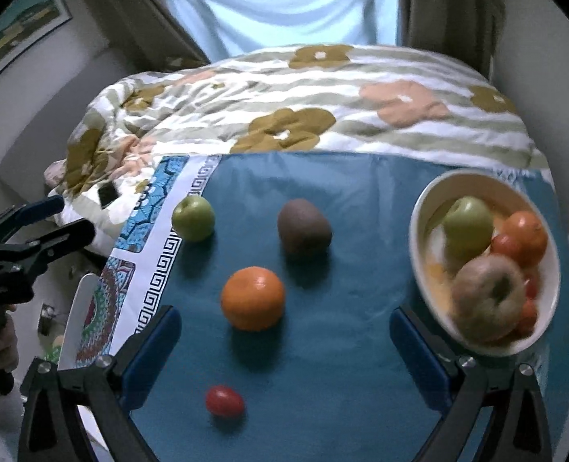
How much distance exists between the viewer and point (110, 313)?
0.258m

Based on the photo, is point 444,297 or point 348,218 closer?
point 444,297

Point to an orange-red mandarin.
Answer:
(525, 237)

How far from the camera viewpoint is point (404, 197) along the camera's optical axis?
25.7cm

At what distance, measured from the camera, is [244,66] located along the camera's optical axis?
92.6 cm

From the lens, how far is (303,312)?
0.219 metres

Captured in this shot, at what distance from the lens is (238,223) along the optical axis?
11.25 inches

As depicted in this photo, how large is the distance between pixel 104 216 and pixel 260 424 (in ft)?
2.461

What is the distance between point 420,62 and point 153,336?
3.718ft

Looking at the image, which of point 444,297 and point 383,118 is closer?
point 444,297

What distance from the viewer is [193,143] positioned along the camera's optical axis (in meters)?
0.736

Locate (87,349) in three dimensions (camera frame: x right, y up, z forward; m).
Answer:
(-0.276, -0.164, 0.233)

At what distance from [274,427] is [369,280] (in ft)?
0.538

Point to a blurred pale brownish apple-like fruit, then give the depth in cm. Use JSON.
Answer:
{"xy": [489, 297], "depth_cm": 12.8}

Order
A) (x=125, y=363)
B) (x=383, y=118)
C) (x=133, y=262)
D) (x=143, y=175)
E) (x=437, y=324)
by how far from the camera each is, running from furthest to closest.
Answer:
(x=143, y=175) → (x=383, y=118) → (x=133, y=262) → (x=437, y=324) → (x=125, y=363)

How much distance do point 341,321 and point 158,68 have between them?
5.970 feet

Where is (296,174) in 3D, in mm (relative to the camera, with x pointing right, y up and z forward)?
(15, 71, 306)

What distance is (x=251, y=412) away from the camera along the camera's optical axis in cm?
17.8

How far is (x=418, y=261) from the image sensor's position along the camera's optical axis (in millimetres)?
185

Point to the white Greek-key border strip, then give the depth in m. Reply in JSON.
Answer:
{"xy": [154, 280], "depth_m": 0.270}
